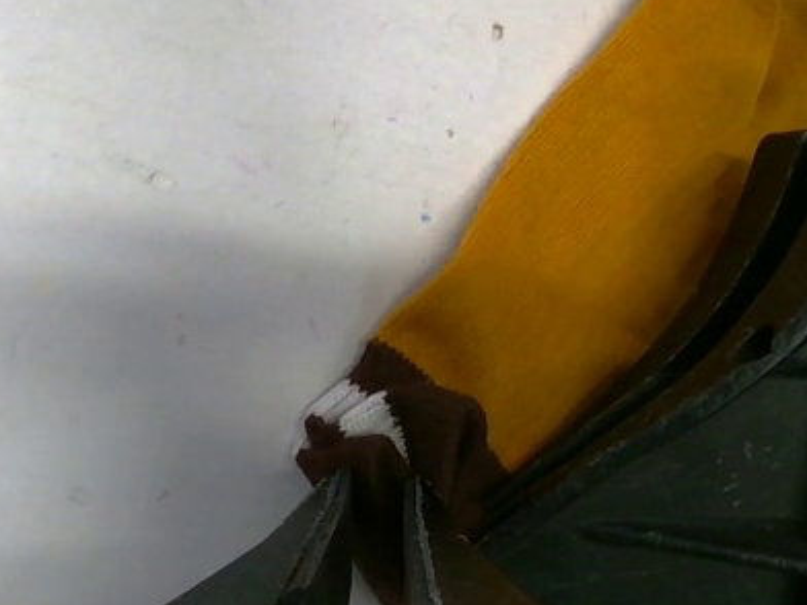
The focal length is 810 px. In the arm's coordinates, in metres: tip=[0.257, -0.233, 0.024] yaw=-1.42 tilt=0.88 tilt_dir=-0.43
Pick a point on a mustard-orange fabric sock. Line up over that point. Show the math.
Mustard-orange fabric sock: at (591, 235)
Where the gripper would land: (364, 490)
Error right in the picture ≈ 0.057 m
Error up in the picture ≈ 0.048 m
Picture right, in the arm's axes = (cos(yaw), sin(yaw)) = (cos(-1.42), sin(-1.42)) = (0.150, -0.989)
Picture up, in the arm's axes = (-sin(yaw), cos(yaw)) = (0.989, 0.150)
Move = error right × picture right + error up × picture up = 0.057 × (0.150, -0.989) + 0.048 × (0.989, 0.150) = (0.056, -0.049) m
Target = tip + move = (0.257, -0.233) + (0.056, -0.049) = (0.313, -0.282) m
Length of the move = √(0.056² + (-0.049)²) = 0.074 m
Lined up before moving (within 0.02 m)? 0.074 ≥ 0.02, so no
